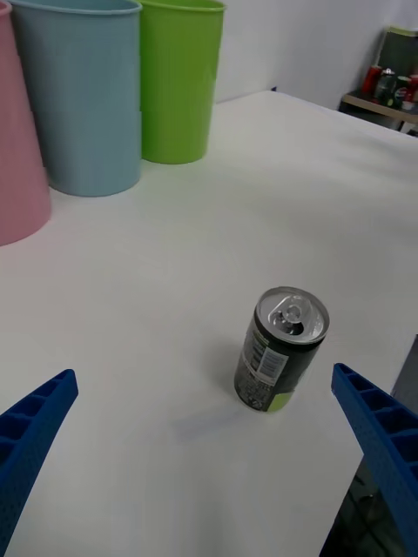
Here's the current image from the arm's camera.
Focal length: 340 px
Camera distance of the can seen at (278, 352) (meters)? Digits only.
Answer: 0.234
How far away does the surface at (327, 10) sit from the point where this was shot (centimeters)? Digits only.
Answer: 103.6
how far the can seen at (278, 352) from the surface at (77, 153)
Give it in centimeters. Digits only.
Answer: 38.4
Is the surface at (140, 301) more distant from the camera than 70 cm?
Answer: no
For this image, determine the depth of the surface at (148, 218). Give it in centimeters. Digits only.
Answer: 48.4
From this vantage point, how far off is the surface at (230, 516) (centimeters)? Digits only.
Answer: 23.6
